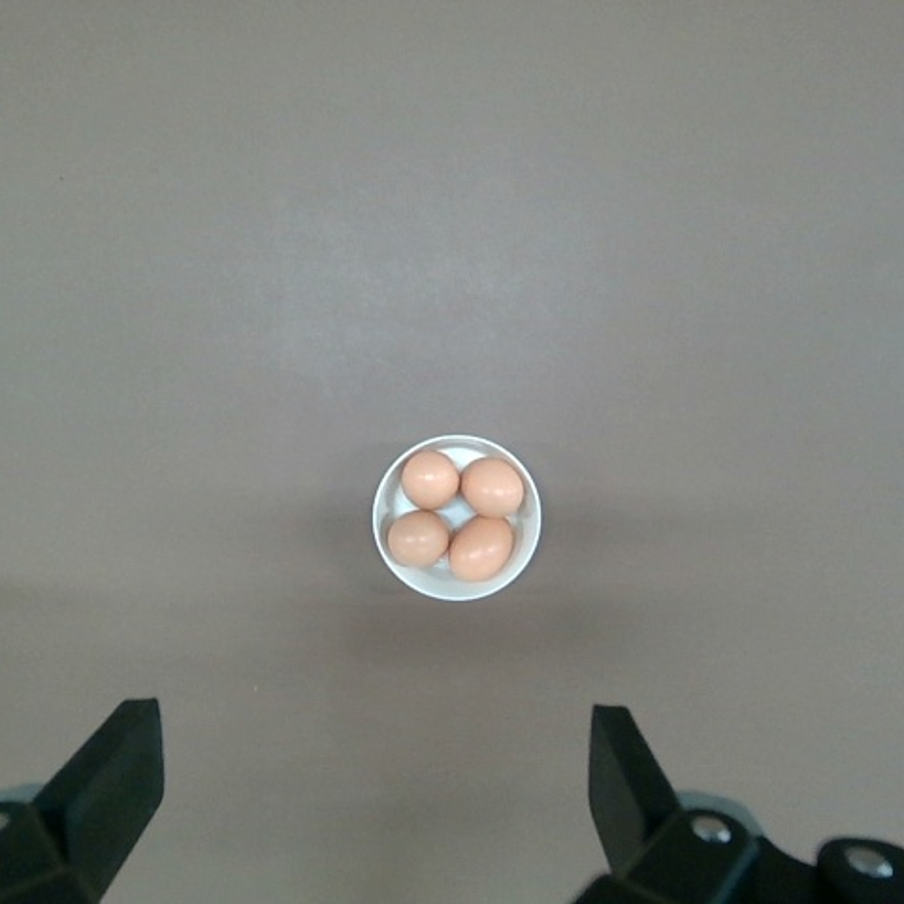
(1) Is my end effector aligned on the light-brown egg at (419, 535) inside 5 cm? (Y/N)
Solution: Y
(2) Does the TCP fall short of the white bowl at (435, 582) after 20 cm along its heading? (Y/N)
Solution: Y
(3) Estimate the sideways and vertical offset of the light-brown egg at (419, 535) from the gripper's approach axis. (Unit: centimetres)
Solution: 0.6 cm to the right and 3.8 cm down
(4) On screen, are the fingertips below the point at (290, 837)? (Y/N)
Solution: N
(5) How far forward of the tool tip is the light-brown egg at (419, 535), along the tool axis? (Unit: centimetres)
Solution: 34.9 cm
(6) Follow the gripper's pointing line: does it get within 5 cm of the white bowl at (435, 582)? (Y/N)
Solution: N
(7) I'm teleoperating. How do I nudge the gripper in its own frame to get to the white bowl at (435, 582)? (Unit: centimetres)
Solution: 1.8 cm to the right, 7.5 cm down and 35.9 cm forward
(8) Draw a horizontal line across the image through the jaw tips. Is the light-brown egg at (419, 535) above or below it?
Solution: above
